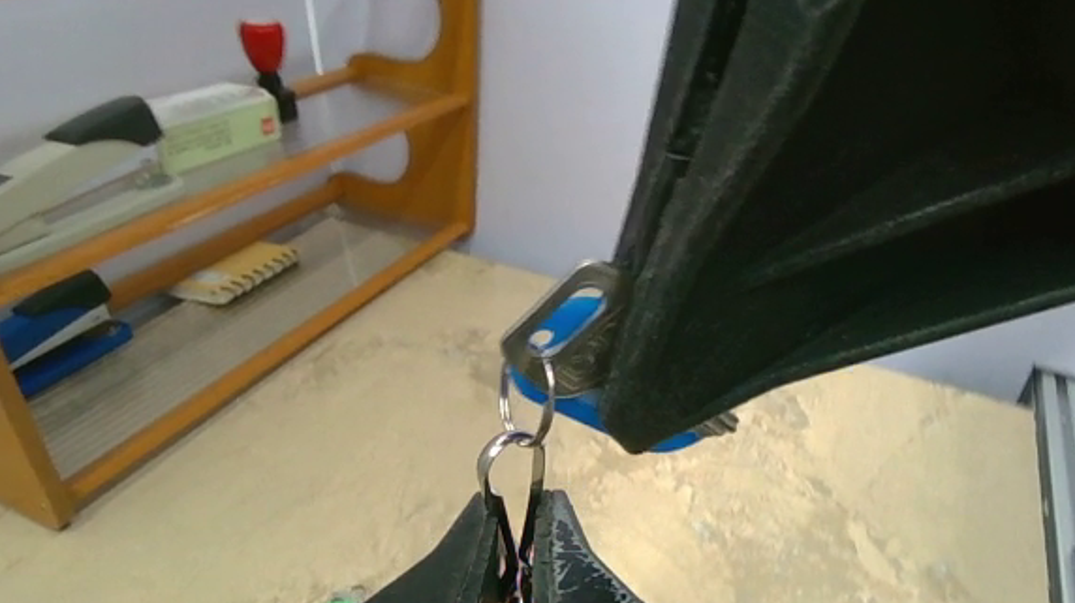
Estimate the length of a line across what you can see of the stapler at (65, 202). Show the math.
Real span ~ 5.7 cm
Opposite edges: (39, 143), (82, 239)
Apparent span = sqrt((82 - 39)**2 + (239 - 143)**2) = 105 px
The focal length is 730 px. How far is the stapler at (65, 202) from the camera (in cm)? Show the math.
Depth = focal length * real span / apparent span = 730 * 5.7 / 105 = 39.6 cm
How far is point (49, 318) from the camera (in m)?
0.55
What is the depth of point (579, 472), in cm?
50.5
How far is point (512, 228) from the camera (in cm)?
77.2
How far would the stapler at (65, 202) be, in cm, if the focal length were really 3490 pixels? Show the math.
Depth = focal length * real span / apparent span = 3490 * 5.7 / 105 = 189.5 cm
